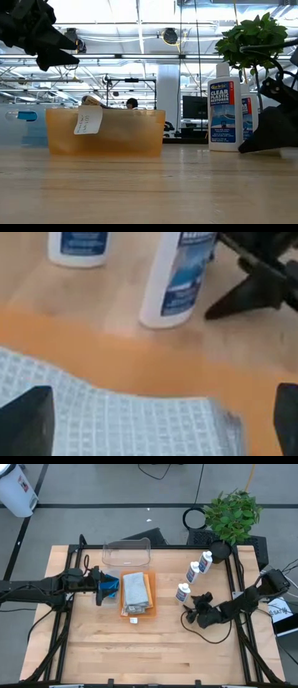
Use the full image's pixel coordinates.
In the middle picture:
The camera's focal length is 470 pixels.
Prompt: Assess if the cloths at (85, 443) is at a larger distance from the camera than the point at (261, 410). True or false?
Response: False

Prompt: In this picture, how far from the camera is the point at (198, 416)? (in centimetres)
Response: 27.8 centimetres

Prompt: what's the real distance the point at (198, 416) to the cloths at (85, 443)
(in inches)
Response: 2.8 inches

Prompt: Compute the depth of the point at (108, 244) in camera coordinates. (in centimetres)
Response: 49.8 centimetres

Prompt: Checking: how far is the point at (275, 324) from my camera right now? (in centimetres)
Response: 49.6 centimetres

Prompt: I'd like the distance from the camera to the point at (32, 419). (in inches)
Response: 3.4 inches

